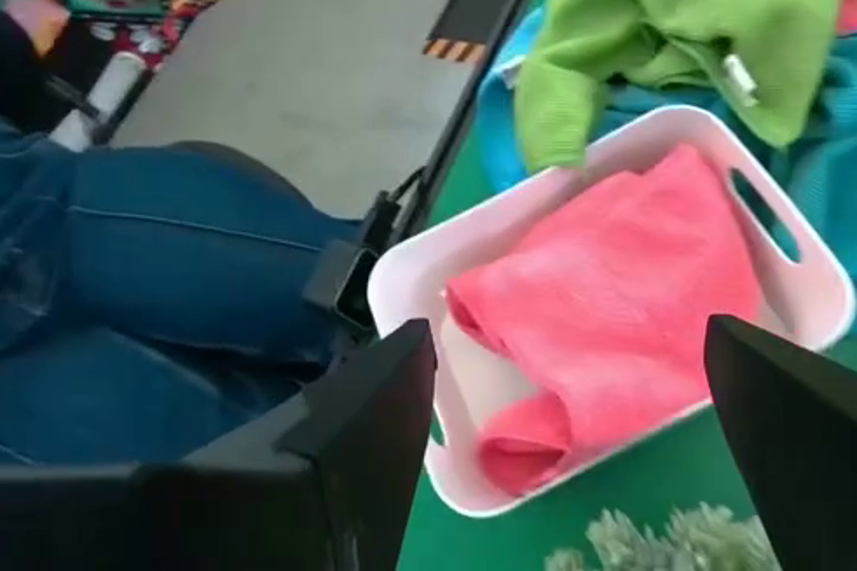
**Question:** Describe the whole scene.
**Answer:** A white container with a pink cloth in it sits on a green surface, with green and blue cloths at the top right and something pale and fluffy at the bottom. Dark gripper fingers reach in from the lower edge. On the left, someone in blue jeans is beside the table, with a grey floor behind.

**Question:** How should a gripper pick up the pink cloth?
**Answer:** Pinch a raised fold and lift gently.

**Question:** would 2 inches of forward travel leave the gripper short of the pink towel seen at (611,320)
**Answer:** Yes.

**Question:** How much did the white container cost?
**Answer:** I can't tell its price from the photo.

